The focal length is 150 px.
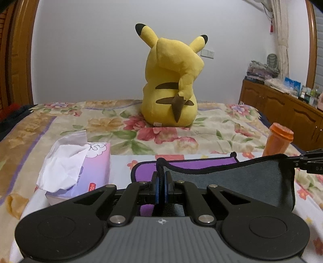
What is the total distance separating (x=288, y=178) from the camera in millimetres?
192

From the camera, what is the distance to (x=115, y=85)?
139.7 centimetres

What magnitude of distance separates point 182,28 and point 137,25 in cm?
97.9

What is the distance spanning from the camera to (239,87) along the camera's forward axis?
5.581 ft

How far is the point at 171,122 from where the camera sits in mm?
564

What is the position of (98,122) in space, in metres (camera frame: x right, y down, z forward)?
(-0.264, -0.073, 0.572)

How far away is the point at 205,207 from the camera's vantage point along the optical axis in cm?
6.8

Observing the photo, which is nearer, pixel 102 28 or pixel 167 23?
pixel 102 28

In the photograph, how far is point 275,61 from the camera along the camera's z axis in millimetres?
1382

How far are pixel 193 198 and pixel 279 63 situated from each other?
2.092 metres

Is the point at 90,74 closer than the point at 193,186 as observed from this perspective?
No

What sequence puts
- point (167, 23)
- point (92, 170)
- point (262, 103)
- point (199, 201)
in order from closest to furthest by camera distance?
point (199, 201)
point (92, 170)
point (167, 23)
point (262, 103)

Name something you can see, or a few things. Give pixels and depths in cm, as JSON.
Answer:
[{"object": "wooden cabinet", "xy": [283, 113], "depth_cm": 111.5}, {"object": "towel", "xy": [232, 182], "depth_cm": 20.9}, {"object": "tissue box", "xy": [89, 168], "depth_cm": 21.7}, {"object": "floral bedspread", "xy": [212, 129], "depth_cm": 60.8}, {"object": "yellow plush toy", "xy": [172, 89], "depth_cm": 53.7}]

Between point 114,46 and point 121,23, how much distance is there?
265 millimetres

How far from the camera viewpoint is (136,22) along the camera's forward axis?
111.9cm

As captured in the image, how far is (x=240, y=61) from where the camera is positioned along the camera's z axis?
1.523 metres

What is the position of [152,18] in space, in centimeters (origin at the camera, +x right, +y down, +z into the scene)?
(-10.4, -120.3, 112.8)

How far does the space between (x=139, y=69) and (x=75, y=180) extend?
1414mm
